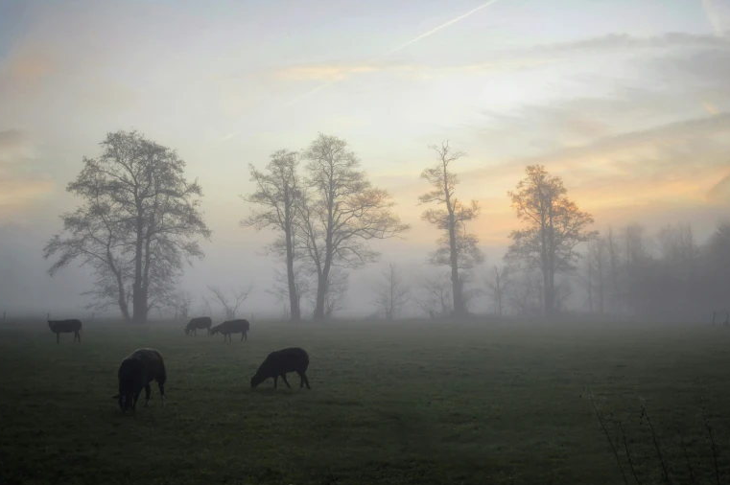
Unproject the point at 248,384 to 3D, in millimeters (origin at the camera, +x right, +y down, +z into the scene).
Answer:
(-4345, 5333, 17063)

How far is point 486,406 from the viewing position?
14146 mm

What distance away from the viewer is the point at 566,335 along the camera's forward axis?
34.0 m

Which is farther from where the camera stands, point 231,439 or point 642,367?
point 642,367

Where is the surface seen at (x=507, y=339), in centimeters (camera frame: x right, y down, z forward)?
(975, 665, 3120)

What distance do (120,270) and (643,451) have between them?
1689 inches

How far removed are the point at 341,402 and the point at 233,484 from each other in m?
6.02

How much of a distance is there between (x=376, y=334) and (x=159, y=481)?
26416 mm

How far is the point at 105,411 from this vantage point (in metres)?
13.0

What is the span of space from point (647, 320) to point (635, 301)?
1309 centimetres

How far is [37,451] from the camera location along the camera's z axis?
10.0 meters

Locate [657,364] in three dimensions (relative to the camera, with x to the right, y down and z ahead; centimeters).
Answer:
(1307, 547, 2047)

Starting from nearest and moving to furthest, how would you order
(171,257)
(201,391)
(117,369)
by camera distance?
1. (201,391)
2. (117,369)
3. (171,257)

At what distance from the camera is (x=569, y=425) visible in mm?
12341

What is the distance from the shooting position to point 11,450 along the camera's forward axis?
392 inches

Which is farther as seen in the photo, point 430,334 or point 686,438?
point 430,334

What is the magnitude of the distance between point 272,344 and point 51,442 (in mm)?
17373

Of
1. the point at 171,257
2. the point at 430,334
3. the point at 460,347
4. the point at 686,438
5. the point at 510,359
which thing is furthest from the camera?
the point at 171,257

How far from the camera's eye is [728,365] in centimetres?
1949

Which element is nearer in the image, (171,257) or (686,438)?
(686,438)

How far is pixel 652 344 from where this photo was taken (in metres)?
27.8

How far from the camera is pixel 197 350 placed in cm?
2564

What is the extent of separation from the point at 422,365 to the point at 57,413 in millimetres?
14093
